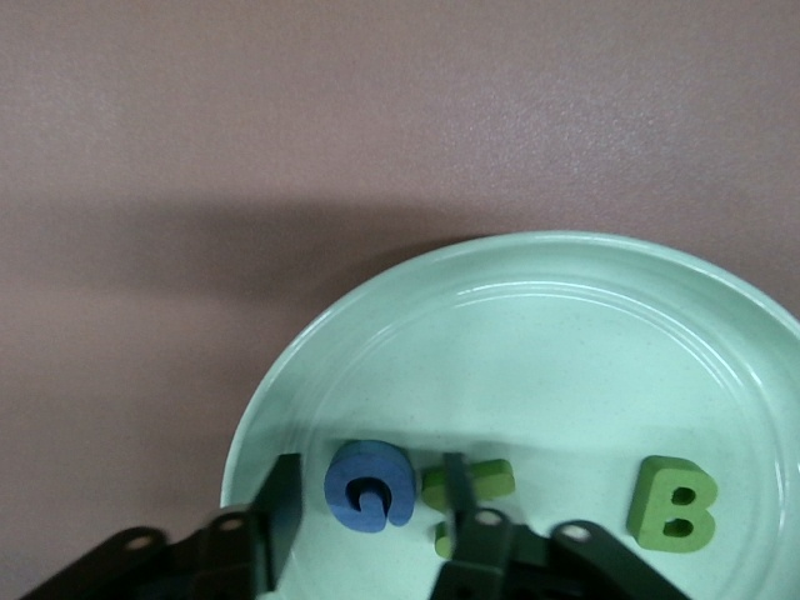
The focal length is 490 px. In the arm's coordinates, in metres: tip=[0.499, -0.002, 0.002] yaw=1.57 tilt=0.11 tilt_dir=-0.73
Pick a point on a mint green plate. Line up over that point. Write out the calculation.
Mint green plate: pixel (573, 356)
Where the gripper would land: (371, 478)
Offset right in the image ~ 0.066 m
Offset up in the image ~ 0.042 m
Image right, in the arm's axes = (cos(yaw), sin(yaw)) = (cos(1.57), sin(1.57)) = (0.001, 1.000)
Image up, in the arm's axes = (-sin(yaw), cos(yaw)) = (-1.000, 0.001)
Move = offset right * image right + offset up * image up = 0.066 * (0.001, 1.000) + 0.042 * (-1.000, 0.001) = (-0.042, 0.066) m
New position = tip + move = (0.499, -0.002) + (-0.042, 0.066) = (0.457, 0.064) m
Length of the move = sqrt((-0.042)**2 + 0.066**2) = 0.078 m
Lined up to begin with (within 0.02 m)? 0.078 >= 0.02, so no
